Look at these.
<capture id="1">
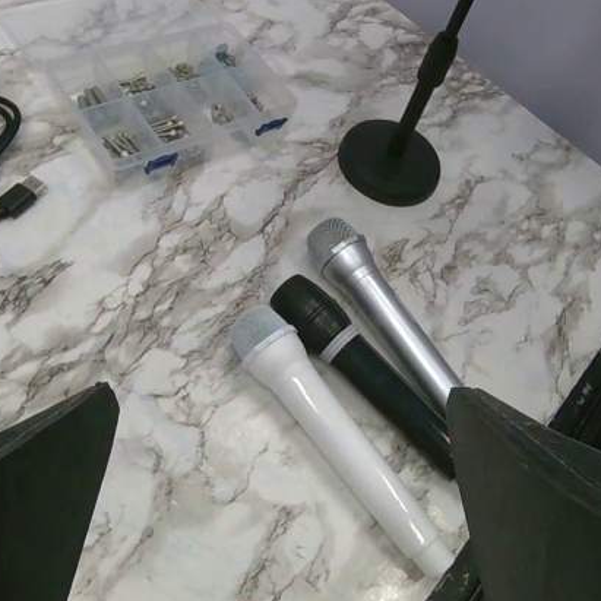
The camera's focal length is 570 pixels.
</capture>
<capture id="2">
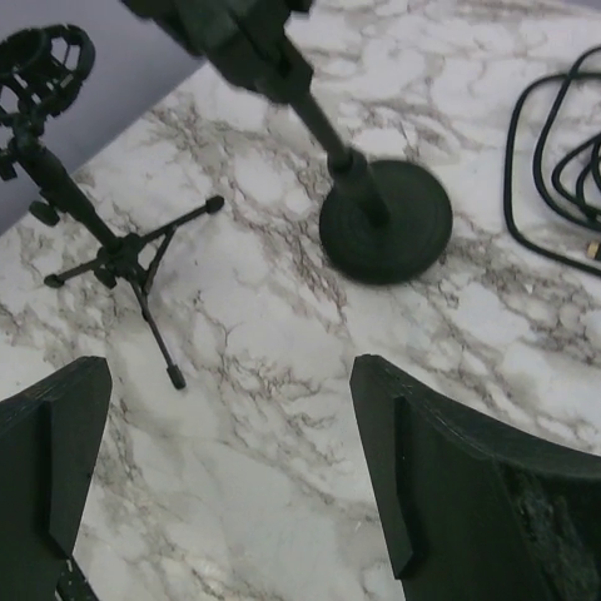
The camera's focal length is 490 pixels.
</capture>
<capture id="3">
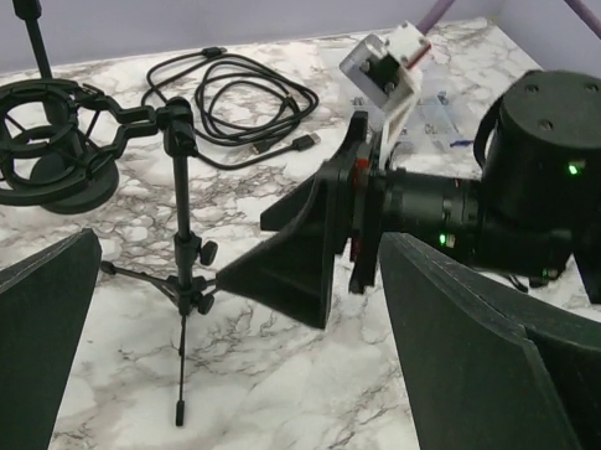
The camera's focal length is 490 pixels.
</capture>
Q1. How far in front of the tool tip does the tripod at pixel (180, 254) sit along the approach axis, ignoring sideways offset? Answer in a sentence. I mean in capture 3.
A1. I'd say 5.5 inches.

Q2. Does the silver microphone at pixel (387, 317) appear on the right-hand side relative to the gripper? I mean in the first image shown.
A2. Yes

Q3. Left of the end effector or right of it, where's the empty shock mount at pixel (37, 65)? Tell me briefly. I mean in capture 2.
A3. Left.

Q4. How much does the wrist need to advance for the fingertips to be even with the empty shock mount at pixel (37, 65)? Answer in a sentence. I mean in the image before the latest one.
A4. The empty shock mount at pixel (37, 65) is 10.3 inches ahead.

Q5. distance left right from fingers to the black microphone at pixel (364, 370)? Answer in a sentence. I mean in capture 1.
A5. That's 1.9 inches right.

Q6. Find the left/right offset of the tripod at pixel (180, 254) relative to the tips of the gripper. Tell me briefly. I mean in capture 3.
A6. Should be 2.6 inches left.

